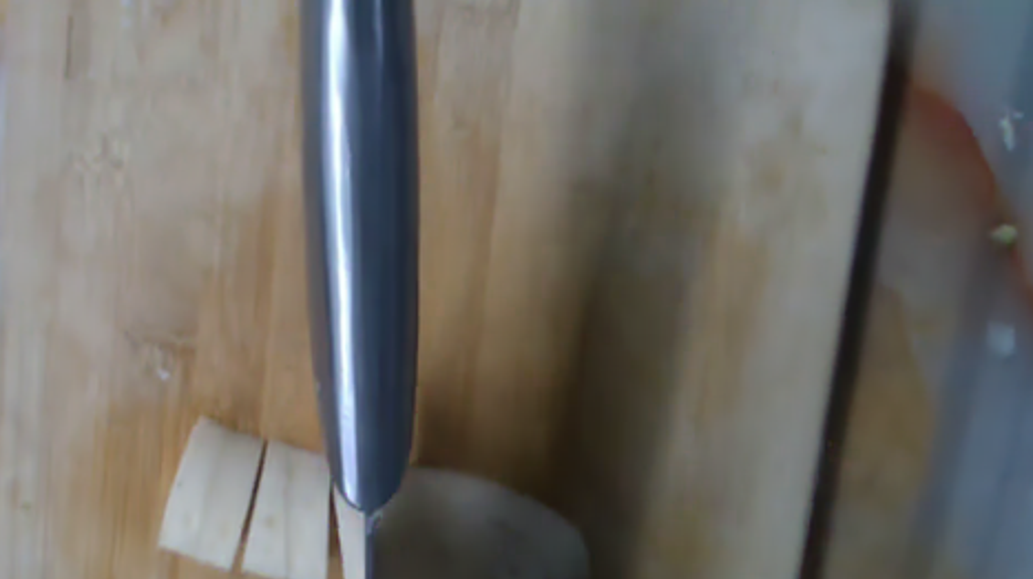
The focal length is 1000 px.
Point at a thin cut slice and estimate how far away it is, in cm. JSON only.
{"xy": [213, 487], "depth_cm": 26.4}
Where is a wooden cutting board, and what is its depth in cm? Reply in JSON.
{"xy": [644, 127], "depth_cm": 26.8}
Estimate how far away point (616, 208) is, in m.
0.272
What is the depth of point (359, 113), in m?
0.138
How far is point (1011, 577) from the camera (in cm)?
30.2
